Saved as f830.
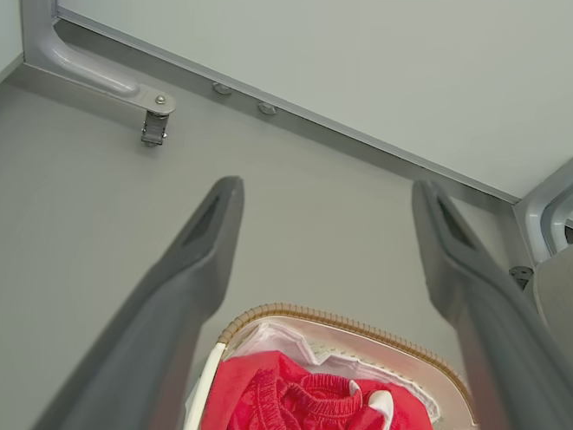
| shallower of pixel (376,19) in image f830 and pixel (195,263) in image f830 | pixel (195,263) in image f830 |
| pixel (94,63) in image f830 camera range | 59.9 cm |
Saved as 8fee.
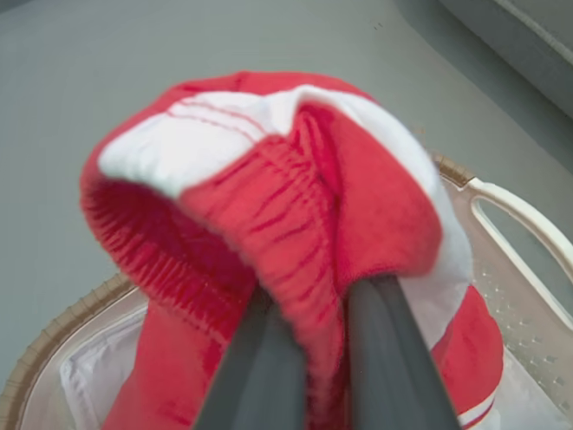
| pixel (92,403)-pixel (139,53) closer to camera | pixel (92,403) |
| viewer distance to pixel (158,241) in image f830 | 59.2 cm |
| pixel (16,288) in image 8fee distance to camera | 38.3 cm |
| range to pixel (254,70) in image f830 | 69.9 cm |
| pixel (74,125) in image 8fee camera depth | 44.0 cm |
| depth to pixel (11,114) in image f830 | 61.7 cm |
